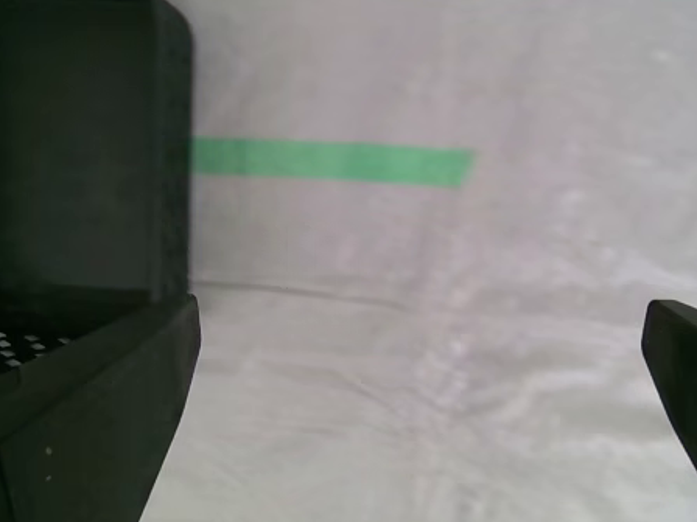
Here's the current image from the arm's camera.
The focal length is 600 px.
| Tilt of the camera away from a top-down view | 11° |
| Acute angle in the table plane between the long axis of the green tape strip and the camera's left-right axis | 3° |
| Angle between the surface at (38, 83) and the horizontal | 1° |
